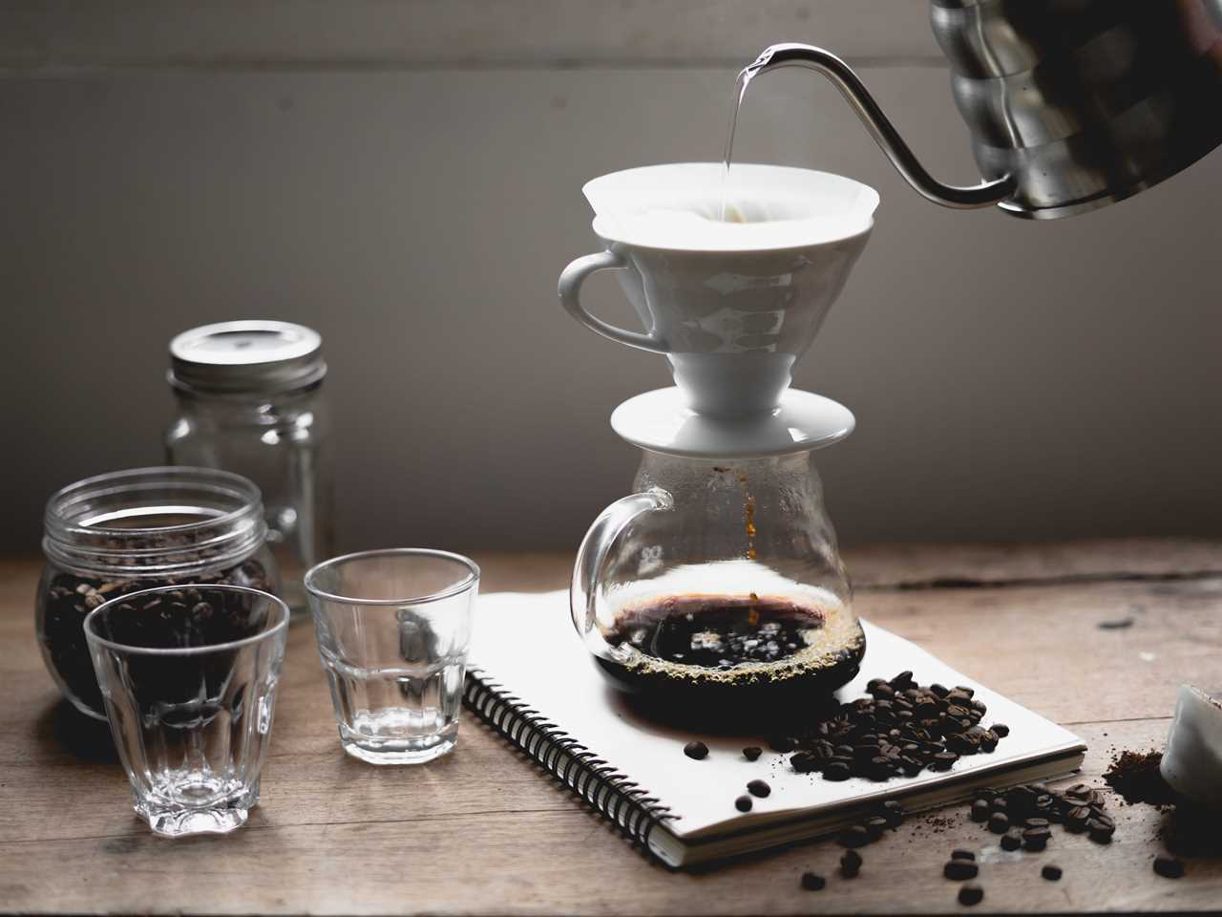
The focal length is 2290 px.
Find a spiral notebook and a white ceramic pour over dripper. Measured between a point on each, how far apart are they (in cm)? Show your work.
Spiral notebook: pixel (704, 793), depth ≈ 88.1 cm
White ceramic pour over dripper: pixel (725, 297), depth ≈ 88.5 cm
Difference in the image plane ≈ 19.1 cm
Depth difference = 88.5 - 88.1 = 0.4 cm
Straight-line distance = sqrt(difference in the image plane^2 + depth difference^2) = sqrt(19.1^2 + 0.4^2) = 19.1 cm
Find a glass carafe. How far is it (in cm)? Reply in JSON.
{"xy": [719, 588], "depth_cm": 95.5}
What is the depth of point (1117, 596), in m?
1.111
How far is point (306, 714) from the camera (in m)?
0.991
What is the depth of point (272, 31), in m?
1.149
